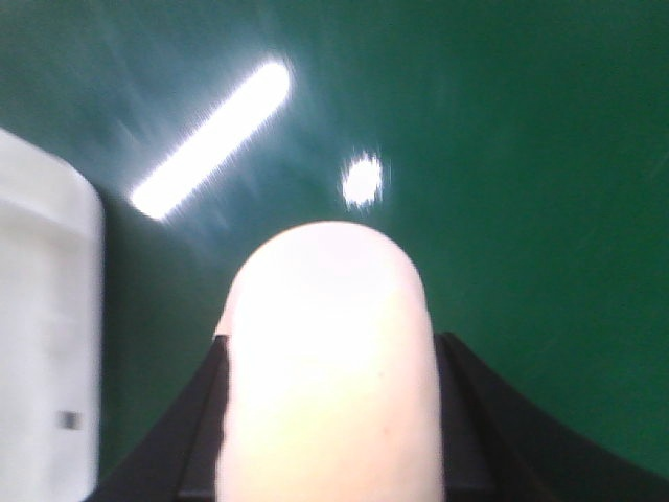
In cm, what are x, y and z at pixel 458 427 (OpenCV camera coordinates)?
(2.2, 3.4, 9.1)

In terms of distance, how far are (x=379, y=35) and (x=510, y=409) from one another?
22.8 cm

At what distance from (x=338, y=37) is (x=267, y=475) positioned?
24.2 centimetres

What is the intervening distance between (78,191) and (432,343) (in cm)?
22.4

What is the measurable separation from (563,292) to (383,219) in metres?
0.086

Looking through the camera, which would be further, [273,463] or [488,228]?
[488,228]

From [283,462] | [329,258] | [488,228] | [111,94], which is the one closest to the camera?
[283,462]

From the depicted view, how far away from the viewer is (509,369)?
0.222 m

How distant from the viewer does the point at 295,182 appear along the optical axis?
266mm

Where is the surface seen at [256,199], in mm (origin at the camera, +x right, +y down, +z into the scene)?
(-40, -18, 266)

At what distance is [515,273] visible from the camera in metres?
0.233

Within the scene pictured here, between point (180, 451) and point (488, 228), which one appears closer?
point (180, 451)

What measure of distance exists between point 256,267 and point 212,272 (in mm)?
157

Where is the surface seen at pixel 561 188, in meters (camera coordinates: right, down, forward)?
(0.105, -0.021, 0.240)

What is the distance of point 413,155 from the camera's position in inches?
10.17

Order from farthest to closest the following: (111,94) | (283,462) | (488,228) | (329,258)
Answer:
(111,94) > (488,228) > (329,258) > (283,462)

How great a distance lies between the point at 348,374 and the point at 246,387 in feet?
0.062

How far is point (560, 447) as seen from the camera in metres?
0.075

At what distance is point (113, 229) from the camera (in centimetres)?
27.4

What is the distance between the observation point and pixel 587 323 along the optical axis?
222 mm

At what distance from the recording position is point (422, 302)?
106 mm

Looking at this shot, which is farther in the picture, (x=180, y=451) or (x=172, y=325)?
(x=172, y=325)

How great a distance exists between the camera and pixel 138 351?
0.252 metres
